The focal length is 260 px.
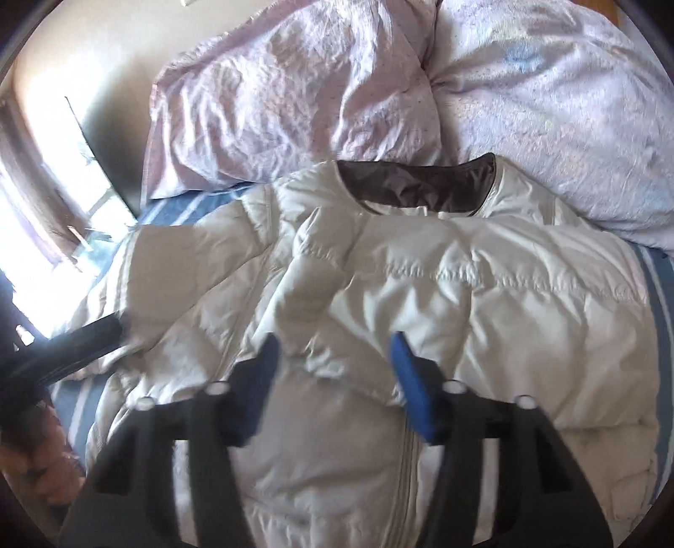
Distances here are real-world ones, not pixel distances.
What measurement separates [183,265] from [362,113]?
0.897ft

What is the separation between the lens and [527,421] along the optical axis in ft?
0.18

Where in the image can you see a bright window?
(21, 219)

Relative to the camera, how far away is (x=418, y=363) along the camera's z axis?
9.3 centimetres

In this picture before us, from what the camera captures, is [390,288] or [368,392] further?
[390,288]

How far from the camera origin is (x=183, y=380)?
171 millimetres

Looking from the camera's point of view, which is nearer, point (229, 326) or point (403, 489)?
point (403, 489)

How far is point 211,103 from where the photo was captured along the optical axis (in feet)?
1.00

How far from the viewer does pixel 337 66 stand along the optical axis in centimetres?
24.0

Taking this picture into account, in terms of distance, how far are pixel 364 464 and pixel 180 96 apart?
0.58 meters

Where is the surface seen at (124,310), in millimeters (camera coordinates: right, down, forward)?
(-223, 37, 203)

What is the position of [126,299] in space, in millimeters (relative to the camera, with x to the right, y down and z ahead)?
(-226, 26, 210)

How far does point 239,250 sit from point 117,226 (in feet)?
3.00

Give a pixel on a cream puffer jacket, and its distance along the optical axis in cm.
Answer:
(421,270), 17.8 cm

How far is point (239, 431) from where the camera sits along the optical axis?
0.07 m

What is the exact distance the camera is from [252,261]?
257 mm

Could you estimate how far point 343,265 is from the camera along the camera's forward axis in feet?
0.62

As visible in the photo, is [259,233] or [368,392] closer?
[368,392]

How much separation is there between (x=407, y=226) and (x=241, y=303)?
16.0 centimetres
